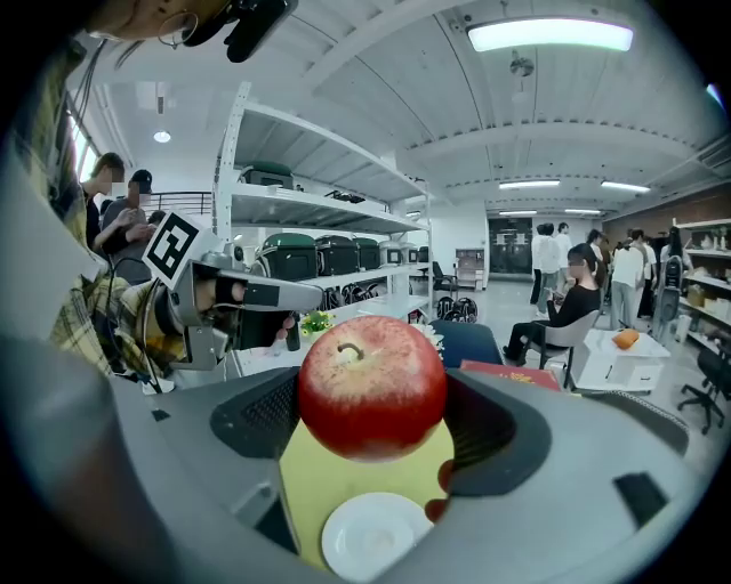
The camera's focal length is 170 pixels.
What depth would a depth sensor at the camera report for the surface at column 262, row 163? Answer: 0.689 m
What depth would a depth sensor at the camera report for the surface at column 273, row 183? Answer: 0.751 m
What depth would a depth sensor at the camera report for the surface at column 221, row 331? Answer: 0.141 m
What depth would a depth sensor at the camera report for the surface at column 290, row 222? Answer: 1.237 m
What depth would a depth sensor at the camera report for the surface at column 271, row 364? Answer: 0.715 m
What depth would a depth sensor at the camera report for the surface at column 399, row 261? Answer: 1.667 m
